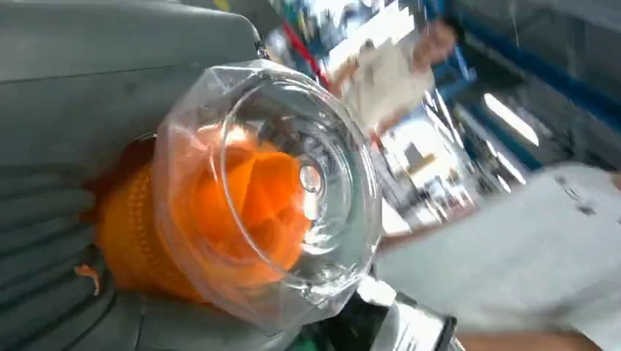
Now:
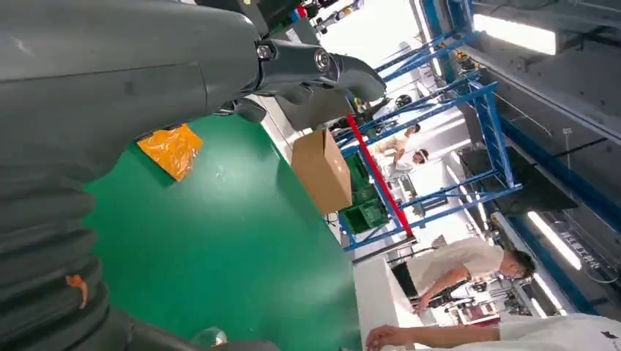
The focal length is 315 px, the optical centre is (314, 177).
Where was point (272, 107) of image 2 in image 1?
hidden
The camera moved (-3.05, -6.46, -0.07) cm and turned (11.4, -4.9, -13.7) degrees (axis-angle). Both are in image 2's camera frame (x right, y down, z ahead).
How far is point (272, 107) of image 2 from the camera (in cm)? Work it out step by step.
Match in image 1: hidden, so can't triangulate
Depth ~ 109.6 cm
